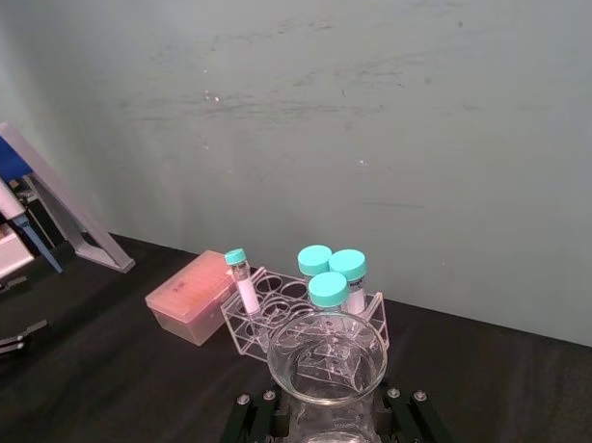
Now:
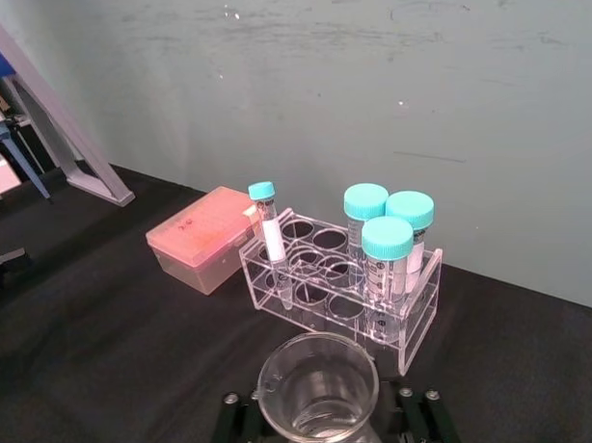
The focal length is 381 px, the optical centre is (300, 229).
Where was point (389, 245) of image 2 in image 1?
[327, 295]
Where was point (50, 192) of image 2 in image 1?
[62, 266]
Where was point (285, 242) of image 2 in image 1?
[259, 296]
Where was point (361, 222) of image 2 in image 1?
[311, 277]
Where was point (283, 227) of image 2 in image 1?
[258, 284]
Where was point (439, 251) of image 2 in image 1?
[379, 294]
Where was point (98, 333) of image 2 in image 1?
[108, 387]
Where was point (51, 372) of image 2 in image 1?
[69, 424]
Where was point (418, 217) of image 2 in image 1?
[352, 270]
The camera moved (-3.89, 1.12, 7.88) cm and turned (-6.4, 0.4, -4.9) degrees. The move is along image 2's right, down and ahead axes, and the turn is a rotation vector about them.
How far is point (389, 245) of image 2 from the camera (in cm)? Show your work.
In image 1: (327, 295)
Lens distortion: small
With the camera's turn undone = (327, 295) rotated by (6.4, -0.4, 4.9) degrees = (320, 254)
Shift in x = 320 - 389 = -69 px
Pixels from centre = 320 - 300 = 20 px
Depth = (focal length × move right - pixels from centre × move ahead) / shift = (381 × (-3.89) - 20 × 7.88) / (-69) = (-1482.09 - 157.6) / (-69) = -1639.69 / (-69) = 23.8 cm
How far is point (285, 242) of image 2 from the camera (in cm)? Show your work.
In image 1: (259, 296)
Lens distortion: small
With the camera's turn undone = (259, 296) rotated by (6.4, -0.4, 4.9) degrees = (253, 249)
Shift in x = 253 - 285 = -32 px
Pixels from centre = 253 - 300 = -47 px
Depth = (focal length × move right - pixels from centre × move ahead) / shift = (381 × (-3.89) - (-47) × 7.88) / (-32) = (-1482.09 - (-370.36)) / (-32) = -1111.73 / (-32) = 34.7 cm
